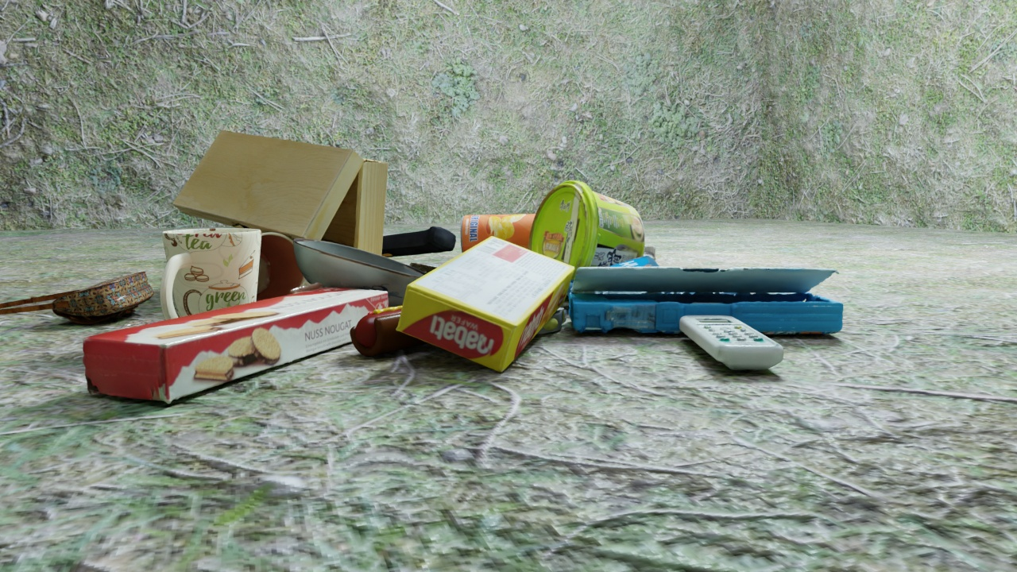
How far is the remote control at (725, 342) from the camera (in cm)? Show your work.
Opposite edges: (686, 315), (774, 366)
Physical size across the line of sight ≈ 8.2 cm
Size in the image = sqrt((774 - 686)^2 + (366 - 315)^2) = 102 px
Focal length ≈ 730 px
Depth = focal length * physical size / size in the image = 730 * 8.2 / 102 = 58.7 cm
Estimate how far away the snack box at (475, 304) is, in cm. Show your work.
Opposite edges: (411, 282), (537, 333)
Physical size across the line of sight ≈ 11.7 cm
Size in the image = sqrt((537 - 411)^2 + (333 - 282)^2) = 136 px
Depth = focal length * physical size / size in the image = 730 * 11.7 / 136 = 62.8 cm
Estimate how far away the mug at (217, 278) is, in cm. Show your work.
Opposite edges: (163, 274), (259, 274)
Physical size across the line of sight ≈ 8.3 cm
Size in the image = 259 - 163 = 96 px
Depth = focal length * physical size / size in the image = 730 * 8.3 / 96 = 63.1 cm
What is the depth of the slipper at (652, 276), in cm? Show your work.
Opposite edges: (575, 274), (754, 274)
Physical size across the line of sight ≈ 19.9 cm
Size in the image = 754 - 575 = 179 px
Depth = focal length * physical size / size in the image = 730 * 19.9 / 179 = 81.2 cm
